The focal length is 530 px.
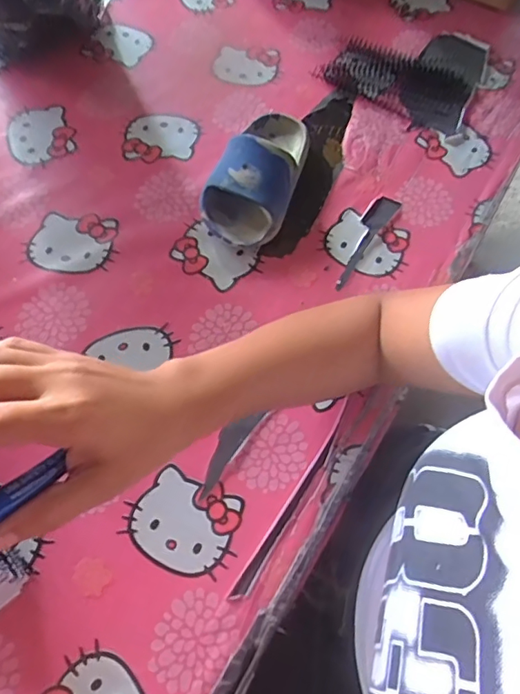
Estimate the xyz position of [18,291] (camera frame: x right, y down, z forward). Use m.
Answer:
(-0.229, -0.053, 0.497)

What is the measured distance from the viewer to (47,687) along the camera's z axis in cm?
36.1

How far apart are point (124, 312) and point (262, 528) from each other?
0.763 ft

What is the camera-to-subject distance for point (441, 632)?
0.240 meters

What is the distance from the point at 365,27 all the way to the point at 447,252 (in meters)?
0.331

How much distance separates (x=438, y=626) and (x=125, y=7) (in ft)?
2.539

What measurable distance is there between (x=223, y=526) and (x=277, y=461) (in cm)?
6.7

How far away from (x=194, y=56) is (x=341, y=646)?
68.1cm

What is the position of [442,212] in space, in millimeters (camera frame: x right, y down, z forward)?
(194, -143, 559)

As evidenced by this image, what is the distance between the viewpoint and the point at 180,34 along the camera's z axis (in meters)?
0.674

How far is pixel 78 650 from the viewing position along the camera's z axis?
1.221 ft

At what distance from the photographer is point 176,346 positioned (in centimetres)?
48.0

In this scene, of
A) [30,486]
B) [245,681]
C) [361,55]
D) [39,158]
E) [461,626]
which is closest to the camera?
[461,626]

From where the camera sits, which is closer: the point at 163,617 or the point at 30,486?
the point at 30,486

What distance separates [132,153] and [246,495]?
0.387 m

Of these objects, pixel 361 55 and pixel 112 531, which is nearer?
pixel 112 531

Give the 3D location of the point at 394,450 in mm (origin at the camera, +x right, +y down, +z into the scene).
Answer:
(160, 123, 627)

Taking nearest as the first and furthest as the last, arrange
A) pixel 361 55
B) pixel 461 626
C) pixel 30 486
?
1. pixel 461 626
2. pixel 30 486
3. pixel 361 55

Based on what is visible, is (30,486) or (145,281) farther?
(145,281)

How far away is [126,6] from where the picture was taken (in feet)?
2.270

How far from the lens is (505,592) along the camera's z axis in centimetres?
22.2

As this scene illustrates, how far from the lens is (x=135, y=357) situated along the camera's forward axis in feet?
1.555

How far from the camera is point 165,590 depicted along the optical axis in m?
0.392
